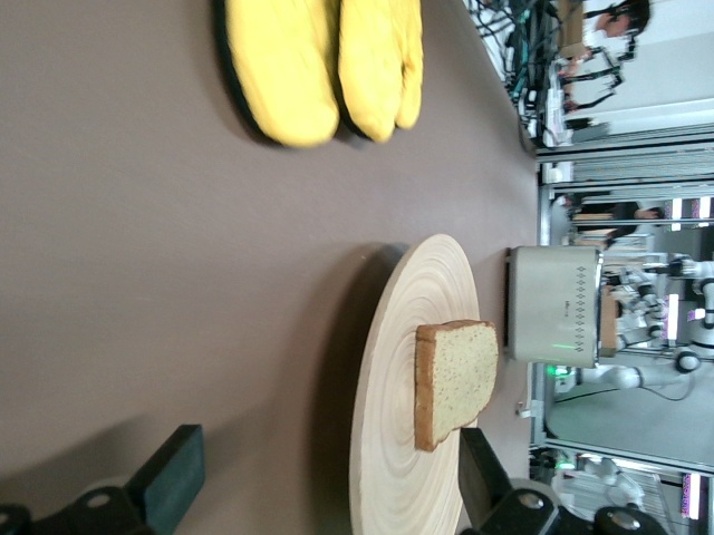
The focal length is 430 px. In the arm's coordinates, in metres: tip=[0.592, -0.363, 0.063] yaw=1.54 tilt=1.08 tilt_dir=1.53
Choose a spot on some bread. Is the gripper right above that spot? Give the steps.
Bread: at (457, 351)
Where the gripper would land: (206, 404)
Gap right in the image ≈ 0.238 m
Gap up in the image ≈ -0.031 m (as if seen from straight overhead; perspective puts the point's pixel above the landing spot)
Image right, in the arm's axes = (cos(yaw), sin(yaw)) = (cos(1.54), sin(1.54)) = (0.031, 1.000)
Image up, in the arm's axes = (-sin(yaw), cos(yaw)) = (-1.000, 0.031)
Move = gap right * image right + gap up * image up = 0.238 * (0.031, 1.000) + (-0.031) * (-1.000, 0.031) = (0.038, 0.237) m
Target = tip + move = (0.592, -0.363) + (0.038, 0.237) = (0.630, -0.126) m
Length of the move = sqrt(0.038^2 + 0.237^2) = 0.240 m
Lined up (within 0.02 m)? 0.240 >= 0.02, so no
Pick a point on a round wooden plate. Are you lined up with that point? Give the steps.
Round wooden plate: at (403, 485)
Where the gripper would land: (206, 404)
Gap right in the image ≈ 0.174 m
Gap up in the image ≈ -0.129 m
Image right, in the arm's axes = (cos(yaw), sin(yaw)) = (cos(1.54), sin(1.54)) = (0.031, 1.000)
Image up, in the arm's axes = (-sin(yaw), cos(yaw)) = (-1.000, 0.031)
Move = gap right * image right + gap up * image up = 0.174 * (0.031, 1.000) + (-0.129) * (-1.000, 0.031) = (0.134, 0.170) m
Target = tip + move = (0.592, -0.363) + (0.134, 0.170) = (0.726, -0.193) m
Length of the move = sqrt(0.134^2 + 0.170^2) = 0.216 m
Lined up (within 0.02 m)? 0.216 >= 0.02, so no
